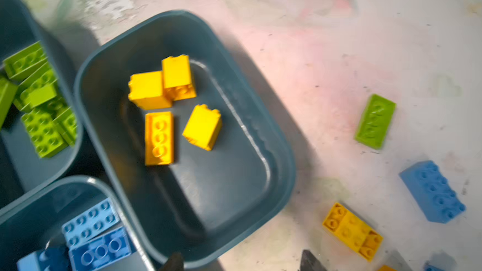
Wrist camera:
### Is the horizontal gap from the small blue lego near (100, 218) to the left edge bigger than half the image width?
[A] no
[B] yes
A

### In pixel coordinates with the origin at the top-left and y increasing downward, which has the smaller y value: the lime green oblong plastic brick near (376, 117) or the small blue lego near (100, 218)?
[A] the lime green oblong plastic brick
[B] the small blue lego
A

### Shifting my gaze from the small blue lego near (100, 218) to the yellow lego near (348, 228) in this shot, do my eyes move right or left?
[A] right
[B] left
A

